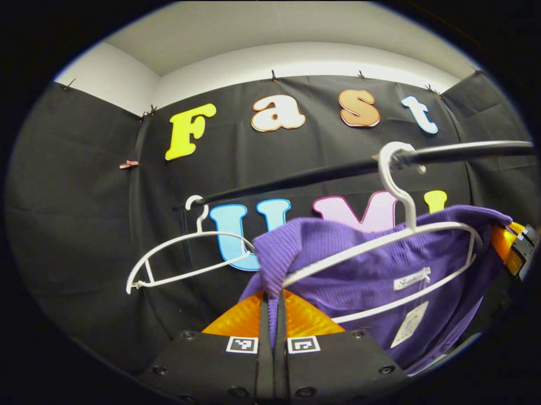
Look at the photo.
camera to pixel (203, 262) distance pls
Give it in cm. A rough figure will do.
72 cm
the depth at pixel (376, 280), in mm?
146 mm
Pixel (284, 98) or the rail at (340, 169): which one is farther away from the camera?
Pixel (284, 98)
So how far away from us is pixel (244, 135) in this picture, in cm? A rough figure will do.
73 cm
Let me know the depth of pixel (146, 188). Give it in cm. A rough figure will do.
77 cm
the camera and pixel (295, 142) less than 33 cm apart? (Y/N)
N
